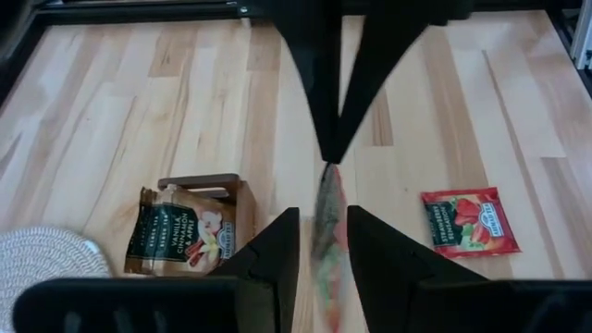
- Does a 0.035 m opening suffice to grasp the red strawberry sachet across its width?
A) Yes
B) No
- B) No
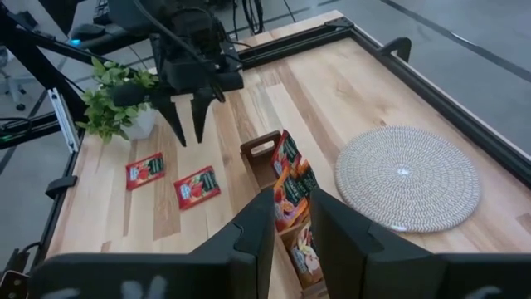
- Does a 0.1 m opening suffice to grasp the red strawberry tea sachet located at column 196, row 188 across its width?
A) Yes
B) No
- A) Yes
